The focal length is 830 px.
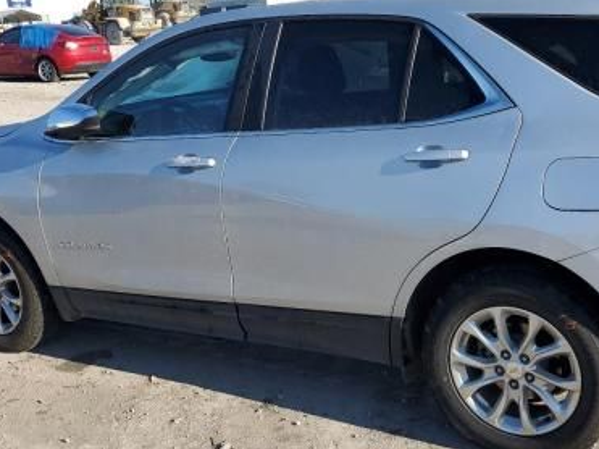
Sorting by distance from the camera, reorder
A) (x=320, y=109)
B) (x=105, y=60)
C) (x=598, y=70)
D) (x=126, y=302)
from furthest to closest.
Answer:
(x=105, y=60) → (x=126, y=302) → (x=320, y=109) → (x=598, y=70)

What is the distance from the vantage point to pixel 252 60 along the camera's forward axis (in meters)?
3.80

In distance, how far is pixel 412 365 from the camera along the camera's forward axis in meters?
3.58

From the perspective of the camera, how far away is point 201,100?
404cm

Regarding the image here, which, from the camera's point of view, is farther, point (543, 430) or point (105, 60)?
point (105, 60)

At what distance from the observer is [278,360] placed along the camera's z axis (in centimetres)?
444

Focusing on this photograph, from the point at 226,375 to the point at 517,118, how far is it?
211 centimetres

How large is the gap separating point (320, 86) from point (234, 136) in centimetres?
45

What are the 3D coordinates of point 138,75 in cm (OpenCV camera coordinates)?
(-79, -74, 419)

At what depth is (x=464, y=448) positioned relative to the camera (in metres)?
3.39

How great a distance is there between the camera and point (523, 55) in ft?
10.1

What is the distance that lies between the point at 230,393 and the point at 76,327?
147cm

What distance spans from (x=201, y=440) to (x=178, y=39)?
1873 millimetres

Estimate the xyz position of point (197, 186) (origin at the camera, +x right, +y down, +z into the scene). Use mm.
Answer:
(-448, -169, 3764)

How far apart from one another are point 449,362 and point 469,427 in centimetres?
28

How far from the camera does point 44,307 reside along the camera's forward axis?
4.66 meters

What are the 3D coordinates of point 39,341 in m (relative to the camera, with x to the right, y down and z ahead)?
(-1.43, 0.65, 4.77)

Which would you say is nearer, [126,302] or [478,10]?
[478,10]

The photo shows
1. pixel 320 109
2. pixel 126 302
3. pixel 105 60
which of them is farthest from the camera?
pixel 105 60

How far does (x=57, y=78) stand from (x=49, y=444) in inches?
829

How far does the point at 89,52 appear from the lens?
2335cm

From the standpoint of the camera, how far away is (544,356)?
3.08 meters
